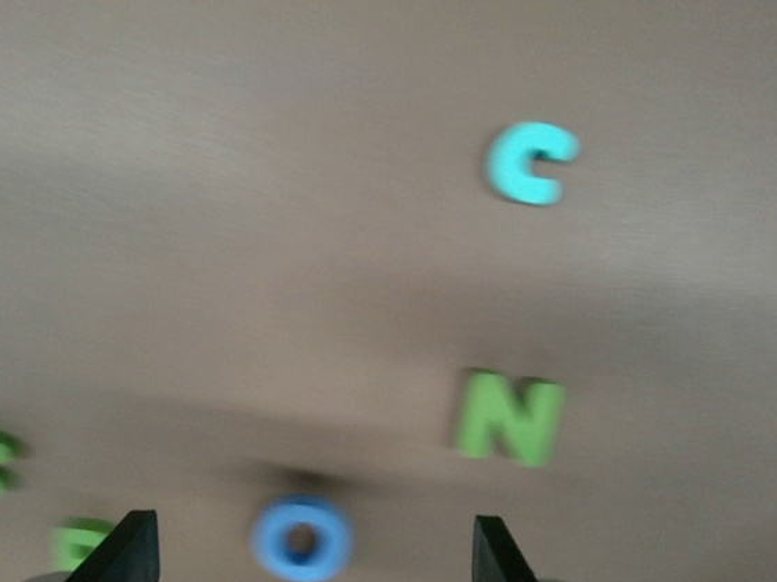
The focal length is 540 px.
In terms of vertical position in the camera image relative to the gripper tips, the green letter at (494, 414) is further up.
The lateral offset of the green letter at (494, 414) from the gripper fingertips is 60 millimetres to the right.
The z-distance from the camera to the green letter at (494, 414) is 186 millimetres.
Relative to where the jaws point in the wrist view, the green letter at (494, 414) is 34 millimetres up.
